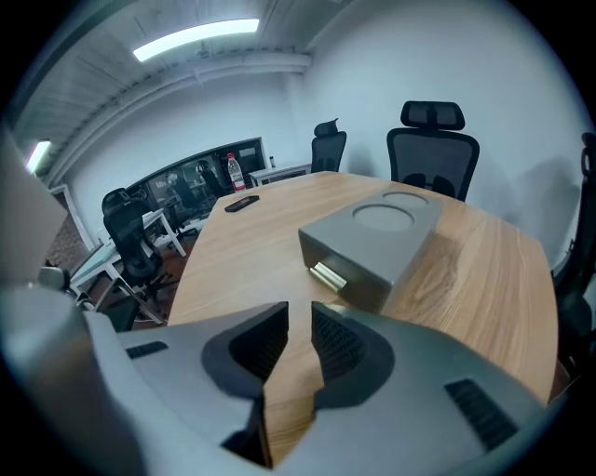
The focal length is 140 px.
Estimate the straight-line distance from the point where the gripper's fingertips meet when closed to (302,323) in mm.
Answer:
51

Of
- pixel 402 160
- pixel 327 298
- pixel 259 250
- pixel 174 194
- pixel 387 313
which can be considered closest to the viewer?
pixel 387 313

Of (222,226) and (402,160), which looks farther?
(402,160)

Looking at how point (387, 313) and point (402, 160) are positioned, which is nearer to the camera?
point (387, 313)

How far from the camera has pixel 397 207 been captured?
177 millimetres

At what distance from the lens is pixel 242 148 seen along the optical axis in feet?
7.432

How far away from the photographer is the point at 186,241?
2.157 m

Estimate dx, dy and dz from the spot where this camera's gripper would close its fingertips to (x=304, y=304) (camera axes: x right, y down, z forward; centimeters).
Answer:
(1.5, 2.7, 5.0)

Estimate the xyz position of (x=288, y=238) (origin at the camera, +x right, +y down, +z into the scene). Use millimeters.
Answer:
(-19, 3, 287)

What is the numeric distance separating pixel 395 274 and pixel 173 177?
3240 mm

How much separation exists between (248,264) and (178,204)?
3.120m

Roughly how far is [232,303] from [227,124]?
2.888 m

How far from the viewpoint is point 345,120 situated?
1.373m

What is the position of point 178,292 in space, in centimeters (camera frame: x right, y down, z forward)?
(-21.1, 9.8, 19.6)

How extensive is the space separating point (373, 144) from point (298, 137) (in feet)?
5.172

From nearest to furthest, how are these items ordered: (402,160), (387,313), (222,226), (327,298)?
(387,313) → (327,298) → (222,226) → (402,160)

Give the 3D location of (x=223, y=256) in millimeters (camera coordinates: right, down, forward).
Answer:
(-151, 40, 270)

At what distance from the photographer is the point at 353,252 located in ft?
0.390

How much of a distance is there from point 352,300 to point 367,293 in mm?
29

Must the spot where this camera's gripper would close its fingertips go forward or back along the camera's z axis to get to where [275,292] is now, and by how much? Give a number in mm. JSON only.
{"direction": "forward", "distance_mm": 71}

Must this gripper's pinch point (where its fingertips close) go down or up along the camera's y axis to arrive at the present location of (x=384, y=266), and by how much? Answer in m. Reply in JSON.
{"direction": "up", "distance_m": 0.030}

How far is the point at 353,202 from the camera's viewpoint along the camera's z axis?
40.2cm

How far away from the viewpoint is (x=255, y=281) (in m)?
0.200

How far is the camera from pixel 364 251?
0.118 meters

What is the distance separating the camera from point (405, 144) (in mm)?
597

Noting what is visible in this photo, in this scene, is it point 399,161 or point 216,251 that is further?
point 399,161

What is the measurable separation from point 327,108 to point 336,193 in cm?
189.9
